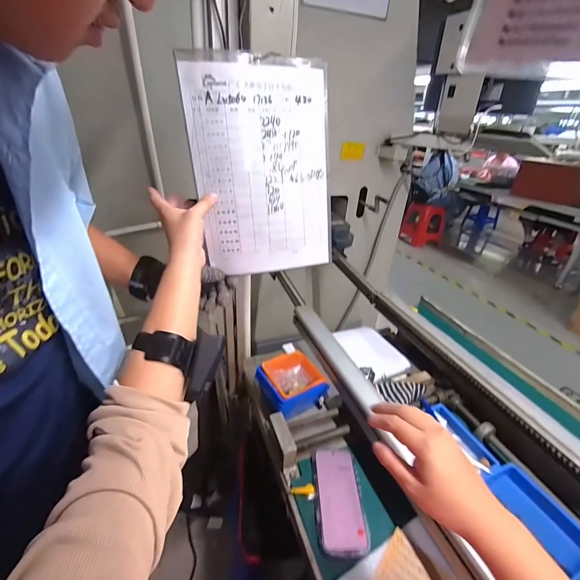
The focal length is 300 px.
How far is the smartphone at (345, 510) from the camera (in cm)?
52.7
